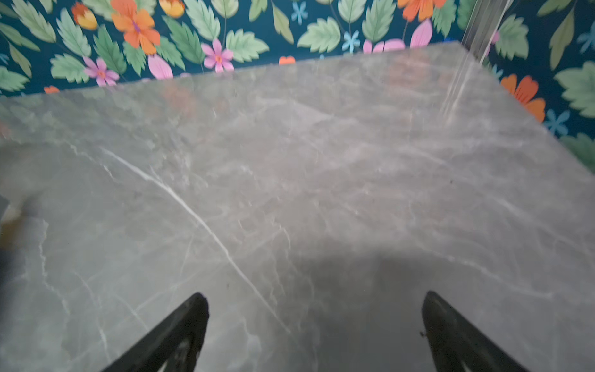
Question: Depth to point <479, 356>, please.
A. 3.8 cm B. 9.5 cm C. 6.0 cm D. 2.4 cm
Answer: C. 6.0 cm

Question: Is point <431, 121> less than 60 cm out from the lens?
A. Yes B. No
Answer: A. Yes

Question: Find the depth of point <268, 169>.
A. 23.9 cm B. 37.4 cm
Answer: A. 23.9 cm

